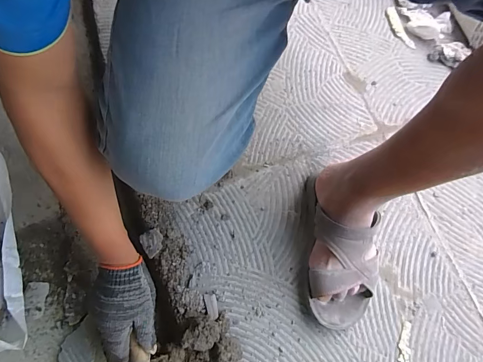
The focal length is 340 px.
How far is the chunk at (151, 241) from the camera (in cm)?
55.7
